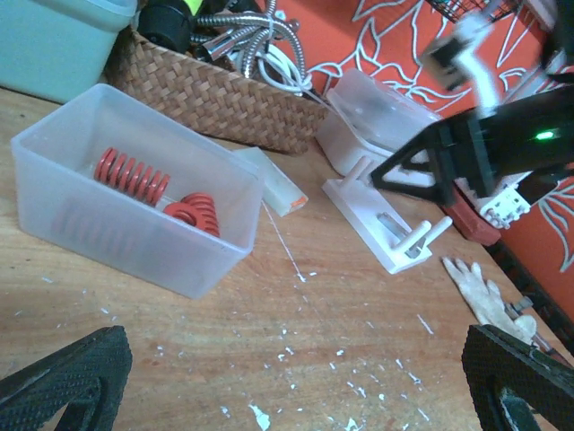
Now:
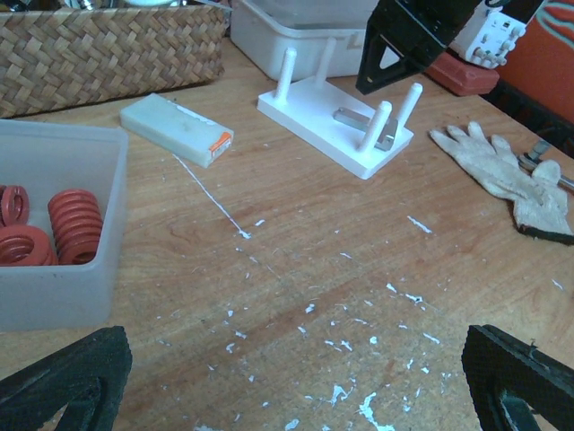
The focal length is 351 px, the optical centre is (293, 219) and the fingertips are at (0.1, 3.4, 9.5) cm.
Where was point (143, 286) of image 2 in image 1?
[227, 285]
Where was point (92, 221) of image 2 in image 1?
[216, 223]
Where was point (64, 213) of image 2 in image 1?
[199, 209]
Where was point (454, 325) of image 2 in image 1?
[441, 412]
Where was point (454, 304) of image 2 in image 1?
[443, 396]
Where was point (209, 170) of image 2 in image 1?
[283, 219]
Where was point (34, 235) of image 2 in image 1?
[196, 215]
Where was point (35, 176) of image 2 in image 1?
[176, 173]
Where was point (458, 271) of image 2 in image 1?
[449, 372]
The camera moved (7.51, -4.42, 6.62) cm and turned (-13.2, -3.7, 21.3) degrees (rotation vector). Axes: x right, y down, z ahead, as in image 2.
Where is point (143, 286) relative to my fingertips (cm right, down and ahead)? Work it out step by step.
In image 1: (227, 285)
Lens distortion: small
With the camera's turn undone = (227, 285) rotated by (13.2, 3.7, -21.3) degrees = (264, 220)
Parallax in x = 264 - 143 = 121 px
Pixels from centre = 264 - 293 = -29 px
Depth = (focal length · move right - pixels from centre · move ahead) / parallax = (351 · 7.51 - (-29) · 6.62) / 121 = (2636.01 - (-191.98)) / 121 = 2827.99 / 121 = 23.4 cm
Right of the camera = (x - centre x) · depth / focal length = (143 - 293) · 23.4 / 351 = -10.0 cm
Down from the camera = (y - centre y) · depth / focal length = (286 - 219) · 23.4 / 351 = 4.5 cm
Offset = (right, down, depth) - fingertips = (-10.0, 4.5, 23.4) - (0.1, 3.4, 9.5) = (-10.1, 1.1, 13.9) cm
Between the fingers? no
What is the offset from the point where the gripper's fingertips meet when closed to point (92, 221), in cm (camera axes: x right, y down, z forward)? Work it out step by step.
In image 1: (216, 223)
Lens distortion: small
With the camera's turn undone = (216, 223) rotated by (13.2, 3.7, -21.3) degrees = (230, 167)
Parallax in x = 230 - 92 = 138 px
Pixels from centre = 230 - 293 = -63 px
Depth = (focal length · move right - pixels from centre · move ahead) / parallax = (351 · 7.51 - (-63) · 6.62) / 138 = (2636.01 - (-417.06)) / 138 = 3053.07 / 138 = 22.1 cm
Right of the camera = (x - centre x) · depth / focal length = (92 - 293) · 22.1 / 351 = -12.7 cm
Down from the camera = (y - centre y) · depth / focal length = (221 - 219) · 22.1 / 351 = 0.1 cm
Offset = (right, down, depth) - fingertips = (-12.7, 0.1, 22.1) - (0.1, 3.4, 9.5) = (-12.8, -3.3, 12.6) cm
Between the fingers? no
